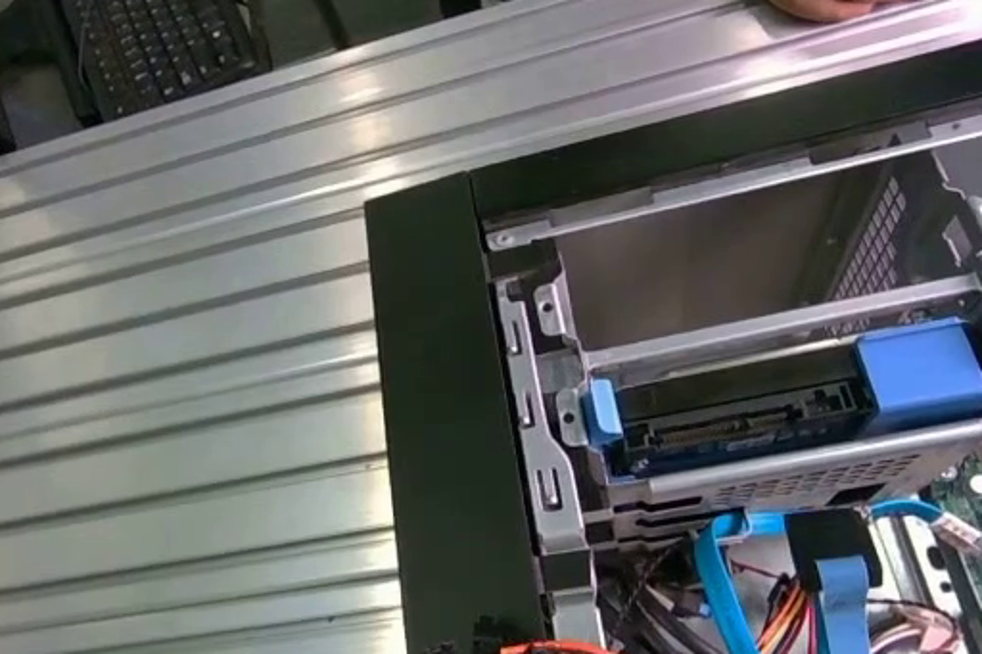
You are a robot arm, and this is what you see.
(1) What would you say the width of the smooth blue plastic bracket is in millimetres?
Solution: 27 millimeters.
